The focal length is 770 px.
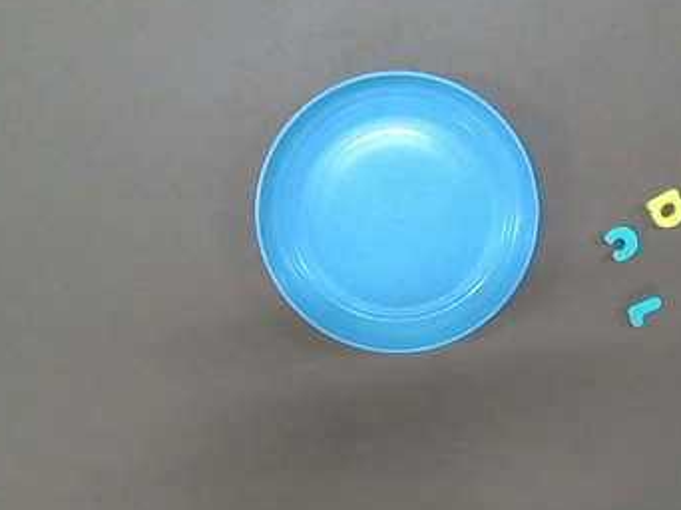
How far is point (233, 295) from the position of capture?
1.908 feet

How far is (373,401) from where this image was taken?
588mm

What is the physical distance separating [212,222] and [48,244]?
0.401 feet

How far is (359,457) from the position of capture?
59.7 centimetres

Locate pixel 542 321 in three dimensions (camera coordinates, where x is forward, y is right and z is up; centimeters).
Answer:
(57.0, 15.2, -5.0)

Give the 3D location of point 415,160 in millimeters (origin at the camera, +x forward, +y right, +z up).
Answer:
(551, 54, 67)

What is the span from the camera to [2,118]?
22.43 inches

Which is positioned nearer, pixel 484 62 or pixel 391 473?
pixel 484 62

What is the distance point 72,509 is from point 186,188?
0.895 ft

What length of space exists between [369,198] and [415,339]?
0.11m

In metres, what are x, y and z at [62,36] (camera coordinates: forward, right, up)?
(0.557, -0.194, 0.153)

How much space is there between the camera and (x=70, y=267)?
586 millimetres

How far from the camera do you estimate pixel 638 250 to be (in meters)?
0.56

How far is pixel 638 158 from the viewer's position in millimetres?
545

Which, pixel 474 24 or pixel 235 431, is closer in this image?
pixel 474 24

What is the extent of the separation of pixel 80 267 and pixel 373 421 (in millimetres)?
247

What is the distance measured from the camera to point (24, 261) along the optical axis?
587 millimetres

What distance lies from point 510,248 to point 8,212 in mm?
367

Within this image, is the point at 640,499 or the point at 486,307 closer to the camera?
the point at 486,307

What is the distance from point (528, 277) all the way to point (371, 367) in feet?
0.45

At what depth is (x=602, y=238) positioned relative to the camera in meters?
0.56
